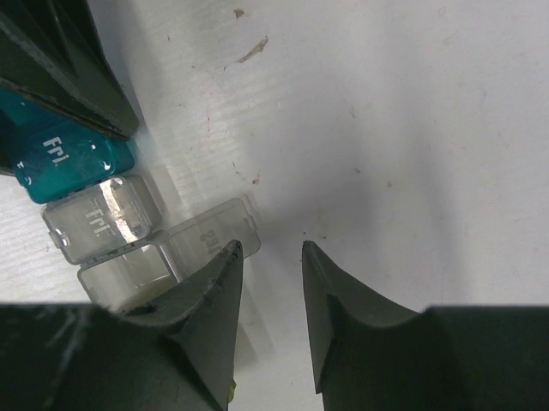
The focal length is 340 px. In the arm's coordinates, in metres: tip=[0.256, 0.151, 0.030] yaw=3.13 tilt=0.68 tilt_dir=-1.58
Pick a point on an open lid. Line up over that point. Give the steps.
Open lid: pixel (214, 229)
Where the gripper would land: (272, 238)
Gap right in the picture ≈ -0.028 m
Gap up in the picture ≈ 0.004 m
Picture right, in the arm's axes = (cos(yaw), sin(yaw)) = (cos(3.13), sin(3.13)) = (-1.000, 0.012)
Picture up, in the arm's axes = (-sin(yaw), cos(yaw)) = (-0.012, -1.000)
Move = gap right · picture right + gap up · picture up = -0.028 · (-1.000, 0.012) + 0.004 · (-0.012, -1.000) = (0.028, -0.004) m
Target = tip + move = (0.256, 0.151) + (0.028, -0.004) = (0.284, 0.147) m
Distance to move = √(0.028² + (-0.004)²) = 0.028 m
Lined up before moving (within 0.02 m)? 0.028 ≥ 0.02, so no
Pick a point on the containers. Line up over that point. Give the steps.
Containers: pixel (86, 218)
Where the gripper would land: (272, 238)
Gap right in the picture ≈ -0.077 m
Gap up in the picture ≈ 0.014 m
Picture right, in the arm's axes = (cos(yaw), sin(yaw)) = (cos(3.13), sin(3.13)) = (-1.000, 0.012)
Picture up, in the arm's axes = (-sin(yaw), cos(yaw)) = (-0.012, -1.000)
Move = gap right · picture right + gap up · picture up = -0.077 · (-1.000, 0.012) + 0.014 · (-0.012, -1.000) = (0.077, -0.015) m
Target = tip + move = (0.256, 0.151) + (0.077, -0.015) = (0.333, 0.136) m
Distance to move = √(0.077² + (-0.015)²) = 0.078 m
Lined up before moving (within 0.02 m)? 0.078 ≥ 0.02, so no
